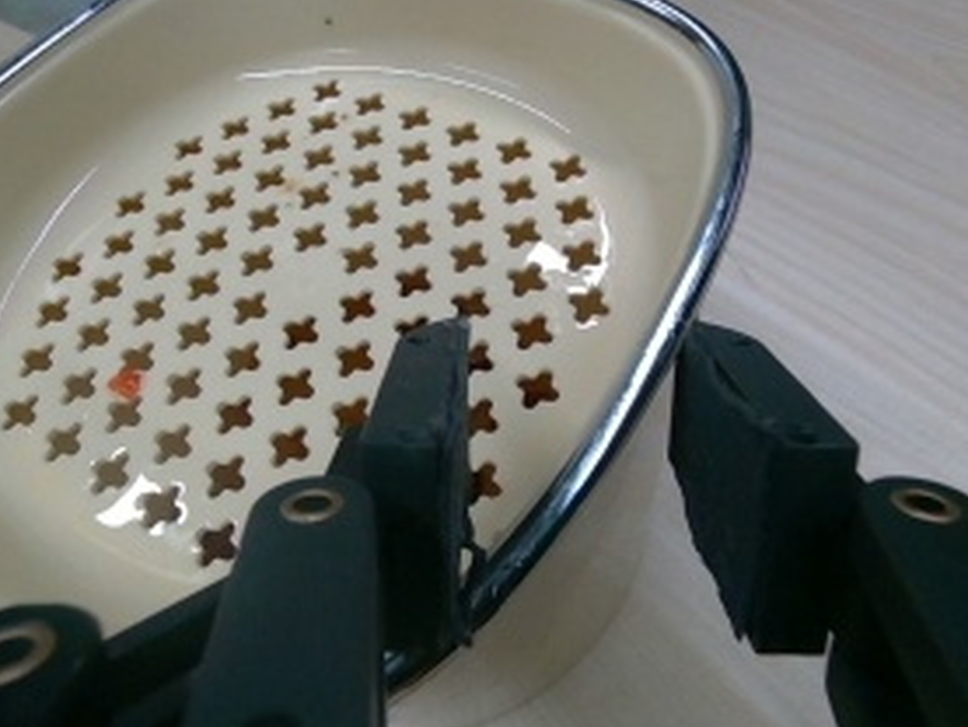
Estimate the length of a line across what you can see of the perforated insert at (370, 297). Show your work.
True size ≈ 12.4 cm
Opposite edges: (3, 388), (611, 238)
Size in the image = √((611 − 3)² + (388 − 238)²) = 626 px
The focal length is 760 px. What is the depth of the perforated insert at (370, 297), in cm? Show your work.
Distance from the camera = focal length × true size / size in the image = 760 × 12.4 / 626 = 15.1 cm
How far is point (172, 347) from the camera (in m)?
0.15
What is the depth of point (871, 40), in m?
0.31
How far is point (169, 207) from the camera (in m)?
0.17
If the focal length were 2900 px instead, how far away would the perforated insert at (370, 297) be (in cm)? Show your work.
Distance from the camera = focal length × true size / size in the image = 2900 × 12.4 / 626 = 57.4 cm
